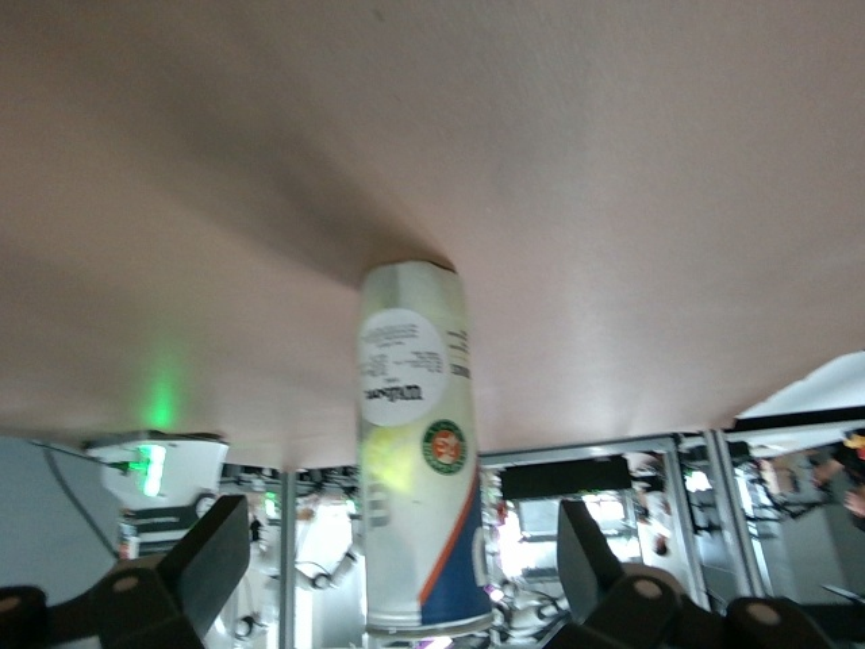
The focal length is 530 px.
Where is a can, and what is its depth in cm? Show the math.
Position in the image: (415, 436)
Opposite edges: (360, 452), (476, 446)
Apparent size = √((476 − 360)² + (452 − 446)²) = 116 px
Real size ≈ 6.8 cm
Depth = focal length × real size / apparent size = 530 × 6.8 / 116 = 31.1 cm
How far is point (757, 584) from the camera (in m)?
1.147
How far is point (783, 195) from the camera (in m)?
0.290
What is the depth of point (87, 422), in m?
0.713
